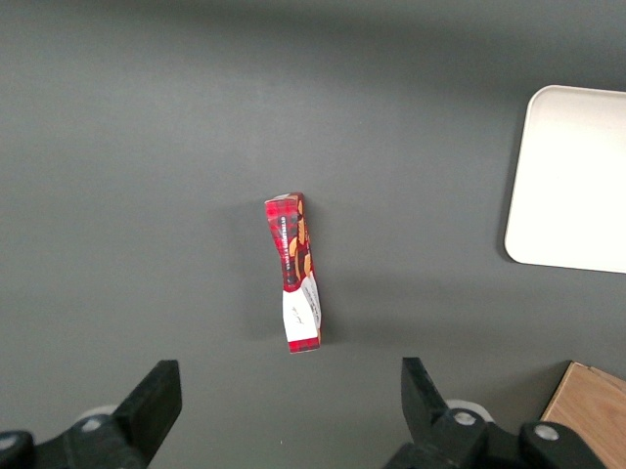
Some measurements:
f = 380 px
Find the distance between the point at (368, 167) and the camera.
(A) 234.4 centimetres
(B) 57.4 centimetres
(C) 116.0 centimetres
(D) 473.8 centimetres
(B)
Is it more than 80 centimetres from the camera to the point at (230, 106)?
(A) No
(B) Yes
(A)
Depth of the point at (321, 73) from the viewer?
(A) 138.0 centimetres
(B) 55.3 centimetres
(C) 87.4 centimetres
(B)
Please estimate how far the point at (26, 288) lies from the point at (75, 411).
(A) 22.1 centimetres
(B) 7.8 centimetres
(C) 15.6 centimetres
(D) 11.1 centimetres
(A)
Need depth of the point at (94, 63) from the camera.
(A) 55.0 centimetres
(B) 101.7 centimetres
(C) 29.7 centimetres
(A)
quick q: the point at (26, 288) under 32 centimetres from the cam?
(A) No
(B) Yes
(A)
